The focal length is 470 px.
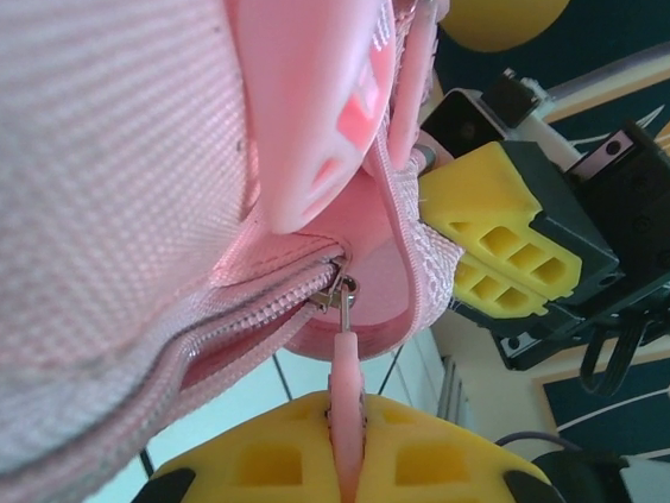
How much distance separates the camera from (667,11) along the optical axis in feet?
1.85

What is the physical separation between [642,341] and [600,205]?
0.08 m

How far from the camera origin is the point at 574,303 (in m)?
0.17

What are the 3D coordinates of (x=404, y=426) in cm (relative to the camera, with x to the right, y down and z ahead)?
(1.1, 2.9, 7.7)

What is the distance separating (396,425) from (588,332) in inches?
6.18

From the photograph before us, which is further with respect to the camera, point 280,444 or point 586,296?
point 586,296

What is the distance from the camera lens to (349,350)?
86 mm

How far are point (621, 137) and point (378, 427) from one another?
0.17 metres

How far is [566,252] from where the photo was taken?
0.494ft

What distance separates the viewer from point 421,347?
55.2 centimetres

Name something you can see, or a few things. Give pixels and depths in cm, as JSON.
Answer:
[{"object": "slider", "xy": [341, 291], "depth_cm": 10.4}]

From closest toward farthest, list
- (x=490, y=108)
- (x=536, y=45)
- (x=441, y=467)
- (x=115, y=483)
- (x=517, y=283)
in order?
(x=441, y=467) → (x=115, y=483) → (x=517, y=283) → (x=490, y=108) → (x=536, y=45)

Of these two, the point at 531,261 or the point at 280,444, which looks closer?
the point at 280,444

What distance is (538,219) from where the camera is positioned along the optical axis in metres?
0.14

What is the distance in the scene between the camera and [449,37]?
0.64 metres

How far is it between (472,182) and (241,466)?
4.55 inches

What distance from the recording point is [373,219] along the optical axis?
0.349 feet

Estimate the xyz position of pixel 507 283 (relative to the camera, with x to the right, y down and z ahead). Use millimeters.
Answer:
(61, 11, 164)
